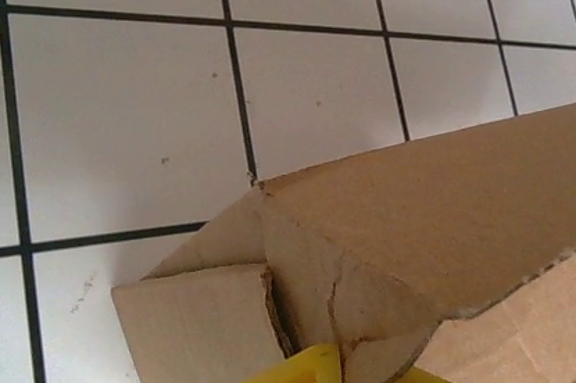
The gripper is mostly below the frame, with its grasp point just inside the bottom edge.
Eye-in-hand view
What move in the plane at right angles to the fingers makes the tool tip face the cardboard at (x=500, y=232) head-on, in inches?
The move is 1.0 inches to the right and 1.1 inches up.

